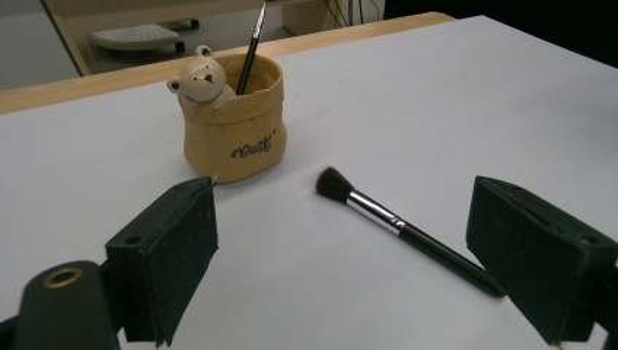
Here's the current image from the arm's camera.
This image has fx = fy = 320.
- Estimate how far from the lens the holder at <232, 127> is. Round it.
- ~22cm
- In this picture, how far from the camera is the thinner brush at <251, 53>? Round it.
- ~25cm
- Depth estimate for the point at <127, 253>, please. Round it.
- ~6cm
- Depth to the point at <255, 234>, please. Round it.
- ~23cm
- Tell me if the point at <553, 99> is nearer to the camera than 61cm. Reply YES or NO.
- YES
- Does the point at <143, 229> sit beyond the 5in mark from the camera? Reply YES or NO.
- NO
